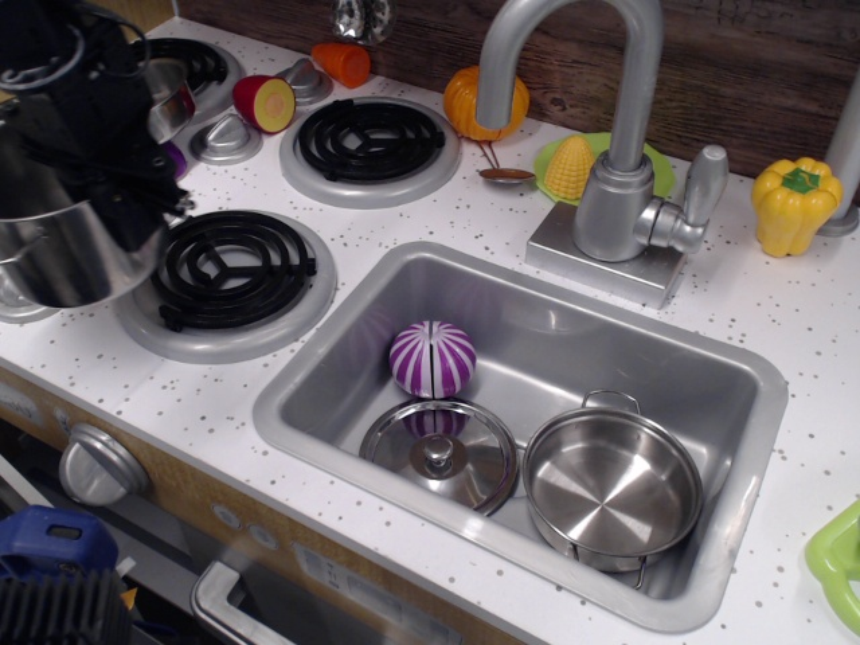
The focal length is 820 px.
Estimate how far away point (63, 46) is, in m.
0.32
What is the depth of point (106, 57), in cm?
34.5
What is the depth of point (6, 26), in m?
0.31
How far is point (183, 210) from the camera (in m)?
0.37
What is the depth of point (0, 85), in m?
0.32
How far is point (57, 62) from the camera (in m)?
0.32
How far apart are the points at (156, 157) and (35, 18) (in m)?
0.07
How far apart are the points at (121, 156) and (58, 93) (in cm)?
3.7
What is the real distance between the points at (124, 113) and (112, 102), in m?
0.009
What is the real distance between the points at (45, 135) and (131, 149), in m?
0.04
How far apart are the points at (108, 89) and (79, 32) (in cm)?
2.6
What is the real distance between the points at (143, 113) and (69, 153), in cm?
3.7
